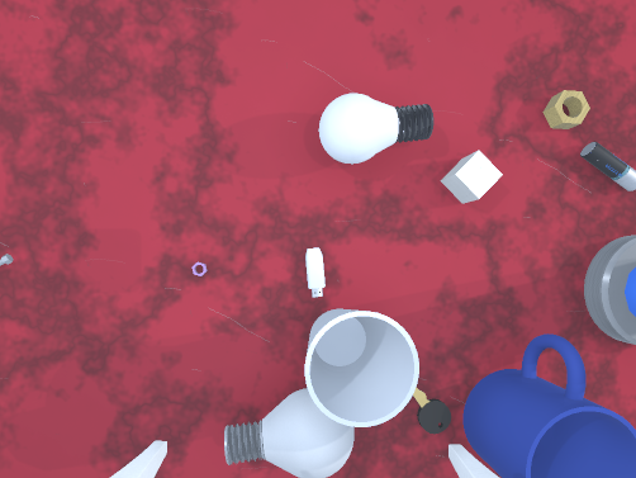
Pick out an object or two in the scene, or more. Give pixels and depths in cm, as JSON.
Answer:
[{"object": "cube", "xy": [471, 178], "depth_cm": 29.3}, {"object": "plug", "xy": [314, 271], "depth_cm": 29.6}, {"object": "key", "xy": [432, 413], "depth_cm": 30.5}, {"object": "nut", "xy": [194, 269], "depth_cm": 28.8}, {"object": "mug", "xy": [572, 457], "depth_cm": 29.2}, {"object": "bulb", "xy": [293, 439], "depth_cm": 24.3}]

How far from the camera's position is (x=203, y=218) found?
29.5 centimetres

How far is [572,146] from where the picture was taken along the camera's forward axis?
1.088 ft

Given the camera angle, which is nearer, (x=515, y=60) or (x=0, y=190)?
(x=0, y=190)

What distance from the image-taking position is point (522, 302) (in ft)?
1.055

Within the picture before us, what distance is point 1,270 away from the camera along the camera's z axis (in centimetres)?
27.7

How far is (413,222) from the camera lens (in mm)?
314

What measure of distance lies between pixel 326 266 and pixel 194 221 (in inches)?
4.24

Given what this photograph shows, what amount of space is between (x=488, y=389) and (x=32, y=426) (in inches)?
13.59

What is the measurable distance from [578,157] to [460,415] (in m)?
0.232

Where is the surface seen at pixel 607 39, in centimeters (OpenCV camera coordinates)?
(23.9, -16.4, 33.9)

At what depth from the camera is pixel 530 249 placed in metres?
0.324

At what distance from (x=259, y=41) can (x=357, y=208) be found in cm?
15.1

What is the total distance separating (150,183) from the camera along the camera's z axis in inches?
11.49

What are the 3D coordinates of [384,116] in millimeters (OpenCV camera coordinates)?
(45, -84, 271)

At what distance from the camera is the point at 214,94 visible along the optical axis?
30.0cm
